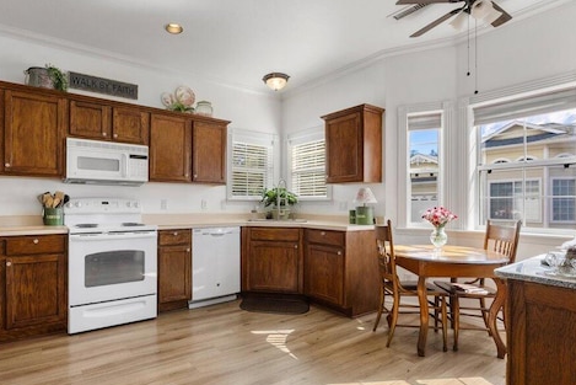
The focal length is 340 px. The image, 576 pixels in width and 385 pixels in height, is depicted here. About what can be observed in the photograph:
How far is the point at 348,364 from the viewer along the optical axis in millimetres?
2514

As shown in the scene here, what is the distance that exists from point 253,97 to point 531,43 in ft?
10.4

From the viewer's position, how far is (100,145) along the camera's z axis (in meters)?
3.34

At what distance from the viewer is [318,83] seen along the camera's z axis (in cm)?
487

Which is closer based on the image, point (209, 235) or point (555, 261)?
point (555, 261)

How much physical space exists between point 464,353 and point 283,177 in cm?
332

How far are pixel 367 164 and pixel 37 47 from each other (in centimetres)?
375

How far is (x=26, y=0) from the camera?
9.00ft

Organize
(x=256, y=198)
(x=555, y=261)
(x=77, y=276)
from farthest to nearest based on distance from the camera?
(x=256, y=198)
(x=77, y=276)
(x=555, y=261)

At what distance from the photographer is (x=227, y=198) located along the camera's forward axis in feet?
15.6

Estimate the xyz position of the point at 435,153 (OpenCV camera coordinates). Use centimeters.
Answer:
(160, -42, 404)

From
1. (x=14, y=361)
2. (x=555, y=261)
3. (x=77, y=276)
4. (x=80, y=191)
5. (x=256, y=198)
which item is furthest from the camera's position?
(x=256, y=198)

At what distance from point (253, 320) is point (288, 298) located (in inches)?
32.1

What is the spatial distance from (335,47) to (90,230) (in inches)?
126

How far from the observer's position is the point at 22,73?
324 centimetres

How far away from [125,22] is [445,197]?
373cm

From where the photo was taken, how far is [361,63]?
14.3ft

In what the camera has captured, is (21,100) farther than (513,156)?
No

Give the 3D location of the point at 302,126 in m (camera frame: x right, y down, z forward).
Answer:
(0.18, -0.96, 5.11)

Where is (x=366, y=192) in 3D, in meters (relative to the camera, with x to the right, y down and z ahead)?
(0.84, 0.01, 3.89)

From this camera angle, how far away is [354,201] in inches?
170

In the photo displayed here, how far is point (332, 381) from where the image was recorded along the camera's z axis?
7.41ft

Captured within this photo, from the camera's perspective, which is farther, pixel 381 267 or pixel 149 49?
pixel 149 49
